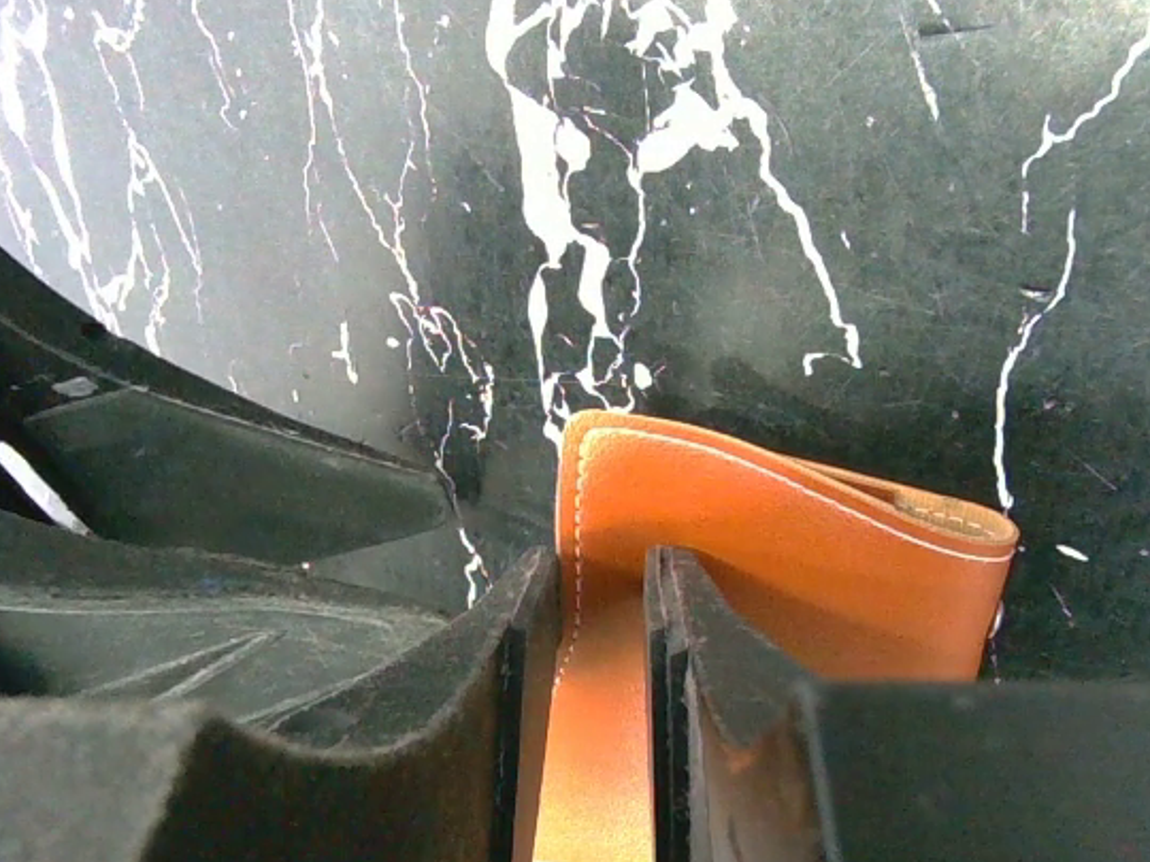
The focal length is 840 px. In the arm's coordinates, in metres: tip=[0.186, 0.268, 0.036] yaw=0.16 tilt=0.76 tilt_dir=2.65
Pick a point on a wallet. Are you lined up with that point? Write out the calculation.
Wallet: at (872, 577)
Going straight down, the gripper lands at: (603, 562)
Offset right in the picture ≈ 0.046 m
Offset up in the picture ≈ 0.009 m
Picture right, in the arm's axes = (cos(yaw), sin(yaw)) = (cos(0.16), sin(0.16)) = (0.987, 0.159)
Picture up, in the arm's axes = (-sin(yaw), cos(yaw)) = (-0.159, 0.987)
Move = offset right · picture right + offset up · picture up = 0.046 · (0.987, 0.159) + 0.009 · (-0.159, 0.987) = (0.044, 0.016) m
Goal = tip + move = (0.186, 0.268) + (0.044, 0.016) = (0.230, 0.284) m
Length of the move = √(0.044² + 0.016²) = 0.047 m
Lined up (within 0.02 m)? 0.047 ≥ 0.02, so no
